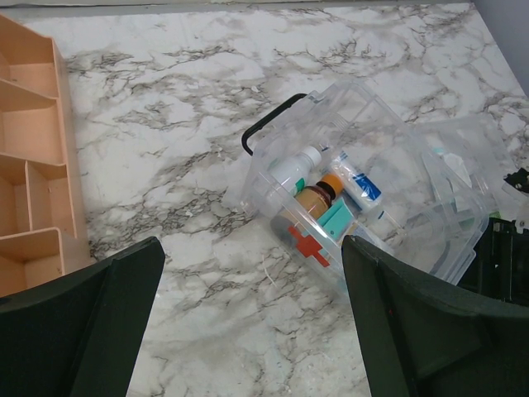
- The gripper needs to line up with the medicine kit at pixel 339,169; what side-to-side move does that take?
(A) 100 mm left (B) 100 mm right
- B
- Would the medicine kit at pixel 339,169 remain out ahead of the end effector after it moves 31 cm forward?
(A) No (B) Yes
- A
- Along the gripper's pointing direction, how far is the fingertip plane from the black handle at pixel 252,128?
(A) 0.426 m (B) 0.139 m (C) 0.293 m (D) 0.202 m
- D
